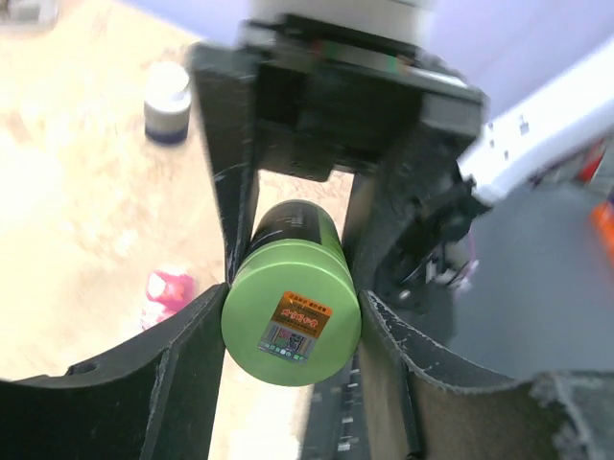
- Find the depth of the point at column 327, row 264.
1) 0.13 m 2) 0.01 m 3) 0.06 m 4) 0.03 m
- 1) 0.13 m
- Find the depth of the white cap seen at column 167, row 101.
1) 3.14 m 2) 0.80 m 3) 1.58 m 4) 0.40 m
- 4) 0.40 m
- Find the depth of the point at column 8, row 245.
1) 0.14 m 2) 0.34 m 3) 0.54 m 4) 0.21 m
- 2) 0.34 m
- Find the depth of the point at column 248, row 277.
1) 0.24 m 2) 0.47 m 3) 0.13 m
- 3) 0.13 m
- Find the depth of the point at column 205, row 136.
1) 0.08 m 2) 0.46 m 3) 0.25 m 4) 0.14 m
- 4) 0.14 m
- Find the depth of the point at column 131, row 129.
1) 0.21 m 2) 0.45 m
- 2) 0.45 m
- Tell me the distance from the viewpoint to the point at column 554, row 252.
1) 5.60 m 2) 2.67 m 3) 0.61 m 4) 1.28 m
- 3) 0.61 m
